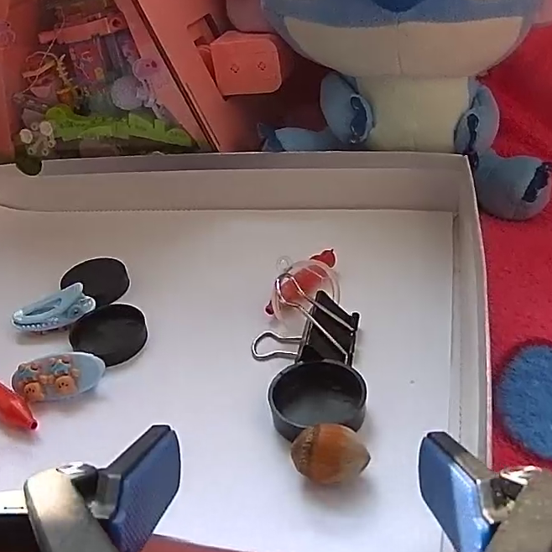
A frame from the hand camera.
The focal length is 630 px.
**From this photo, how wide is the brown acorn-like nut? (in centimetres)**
In reality, the brown acorn-like nut is 2.1 cm wide.

